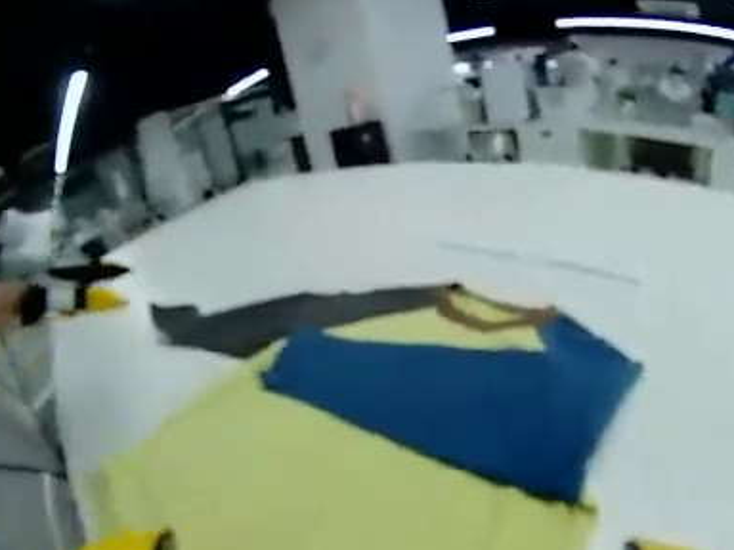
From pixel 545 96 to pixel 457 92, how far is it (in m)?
0.591

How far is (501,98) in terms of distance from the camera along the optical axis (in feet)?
7.434

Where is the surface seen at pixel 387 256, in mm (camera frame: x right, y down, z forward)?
(30, -27, 605)

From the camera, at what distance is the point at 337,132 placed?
279.8 cm

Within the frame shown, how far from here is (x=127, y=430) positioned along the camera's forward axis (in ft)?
1.167

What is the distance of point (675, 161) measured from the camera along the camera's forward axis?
2379 mm

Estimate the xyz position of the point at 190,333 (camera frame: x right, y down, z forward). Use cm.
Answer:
(-25.1, 7.4, 52.7)

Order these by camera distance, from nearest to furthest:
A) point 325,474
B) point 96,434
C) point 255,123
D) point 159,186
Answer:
point 325,474 < point 96,434 < point 159,186 < point 255,123

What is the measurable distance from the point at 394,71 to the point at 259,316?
2691mm

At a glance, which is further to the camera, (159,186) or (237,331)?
(159,186)

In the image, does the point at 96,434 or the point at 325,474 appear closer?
the point at 325,474

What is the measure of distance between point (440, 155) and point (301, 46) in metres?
1.433

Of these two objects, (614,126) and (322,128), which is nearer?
(614,126)

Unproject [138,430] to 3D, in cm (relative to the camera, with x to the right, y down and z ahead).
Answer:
(-24.5, 15.2, 35.2)

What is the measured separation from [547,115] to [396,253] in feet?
6.975

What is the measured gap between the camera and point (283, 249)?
2.533 ft

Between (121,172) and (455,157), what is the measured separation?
13.655 ft

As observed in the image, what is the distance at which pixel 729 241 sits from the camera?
451 mm

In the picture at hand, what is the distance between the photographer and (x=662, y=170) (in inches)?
97.70

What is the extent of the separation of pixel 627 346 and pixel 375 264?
0.370 metres

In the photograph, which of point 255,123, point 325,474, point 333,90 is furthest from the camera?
point 255,123

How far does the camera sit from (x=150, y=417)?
0.369 metres

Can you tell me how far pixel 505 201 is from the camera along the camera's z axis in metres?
0.762
